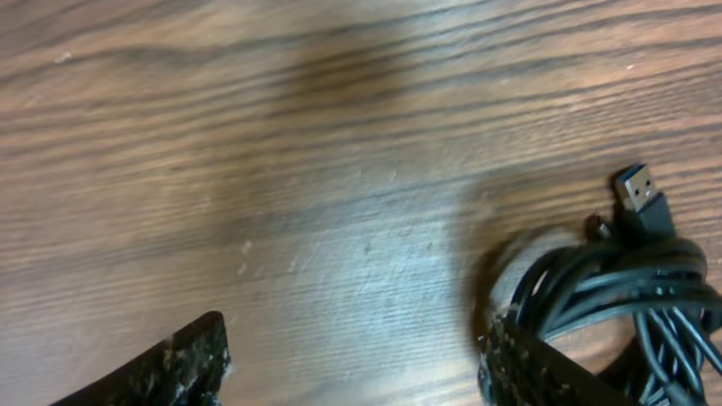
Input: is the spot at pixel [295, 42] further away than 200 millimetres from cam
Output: No.
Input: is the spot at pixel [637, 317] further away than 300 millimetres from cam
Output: No.
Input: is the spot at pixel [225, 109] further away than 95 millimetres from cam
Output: Yes.
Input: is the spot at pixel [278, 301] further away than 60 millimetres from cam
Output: Yes.
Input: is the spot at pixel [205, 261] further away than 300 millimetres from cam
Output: No.
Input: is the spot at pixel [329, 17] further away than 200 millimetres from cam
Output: No.
